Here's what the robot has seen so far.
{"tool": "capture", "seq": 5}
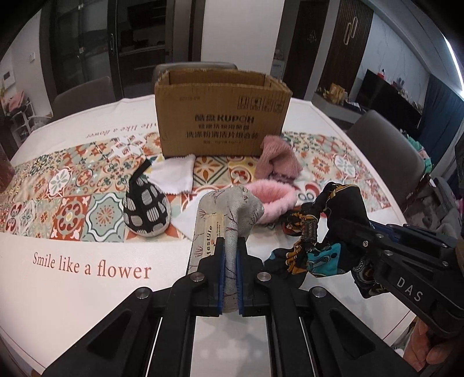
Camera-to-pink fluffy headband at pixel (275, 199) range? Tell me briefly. 26.3 cm from the camera.
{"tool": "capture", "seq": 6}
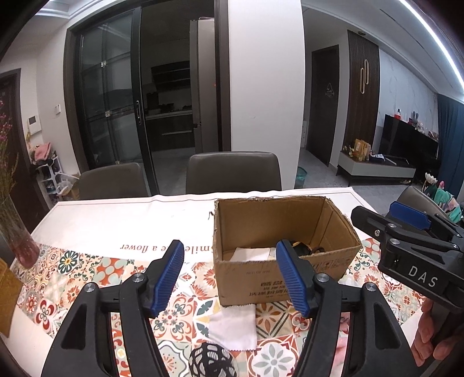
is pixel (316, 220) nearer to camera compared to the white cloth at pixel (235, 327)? no
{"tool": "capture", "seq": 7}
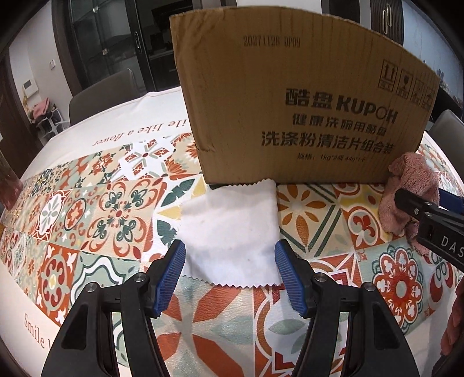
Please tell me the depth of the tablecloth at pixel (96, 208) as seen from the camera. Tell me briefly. Maybe 17.6 cm.
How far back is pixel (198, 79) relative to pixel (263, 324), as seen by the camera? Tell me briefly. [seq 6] Close to 100.4 cm.
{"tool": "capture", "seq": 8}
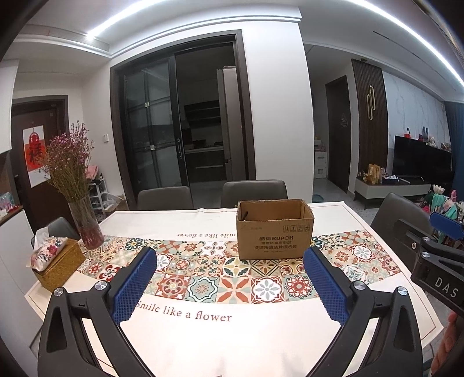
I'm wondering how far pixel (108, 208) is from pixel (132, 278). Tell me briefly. 218.9 cm or so.
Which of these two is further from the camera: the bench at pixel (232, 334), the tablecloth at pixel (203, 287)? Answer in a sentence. The tablecloth is deeper.
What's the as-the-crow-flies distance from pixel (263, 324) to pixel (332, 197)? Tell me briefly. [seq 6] About 53.8 cm.
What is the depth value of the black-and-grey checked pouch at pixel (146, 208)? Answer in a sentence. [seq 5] The depth is 21.3 cm.
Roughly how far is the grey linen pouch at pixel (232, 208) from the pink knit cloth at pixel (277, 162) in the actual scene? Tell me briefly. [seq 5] ~24.1 cm
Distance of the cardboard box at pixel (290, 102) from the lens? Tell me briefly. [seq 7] 10.0 cm, roughly.
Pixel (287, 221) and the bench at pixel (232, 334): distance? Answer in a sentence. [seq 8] I get 33.5 cm.
